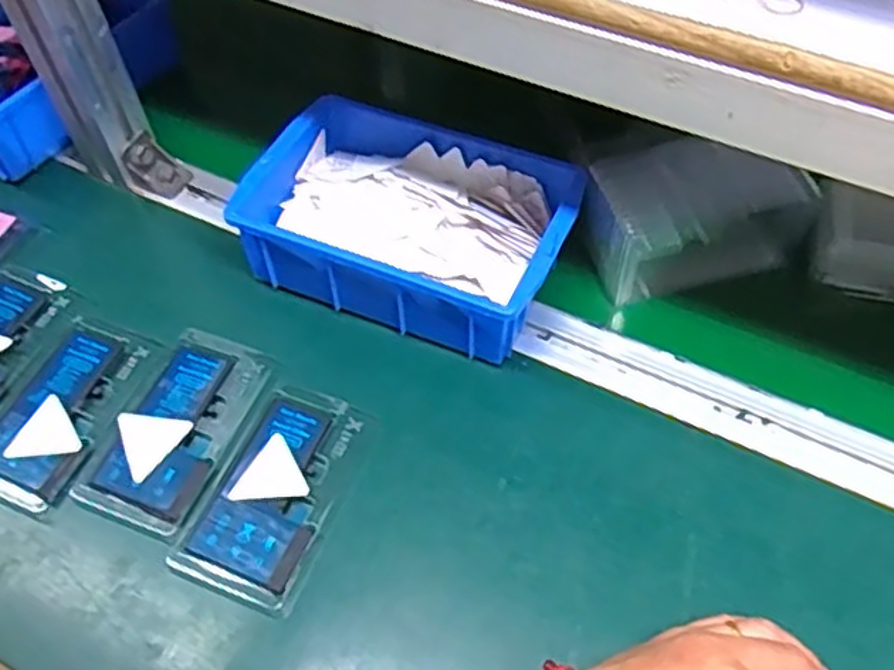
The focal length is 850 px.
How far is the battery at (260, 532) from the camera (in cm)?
48.5
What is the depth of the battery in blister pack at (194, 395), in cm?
51.2
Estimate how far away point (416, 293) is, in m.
0.53
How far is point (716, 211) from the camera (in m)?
0.52
